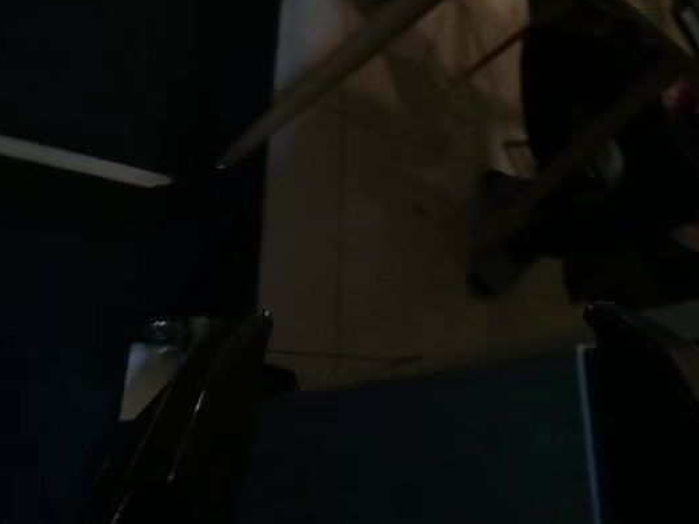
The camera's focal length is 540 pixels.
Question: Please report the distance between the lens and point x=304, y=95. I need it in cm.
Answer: 82.3 cm.

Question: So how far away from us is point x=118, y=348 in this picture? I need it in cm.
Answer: 88.3 cm.

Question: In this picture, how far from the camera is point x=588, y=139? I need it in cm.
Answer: 102.7 cm.

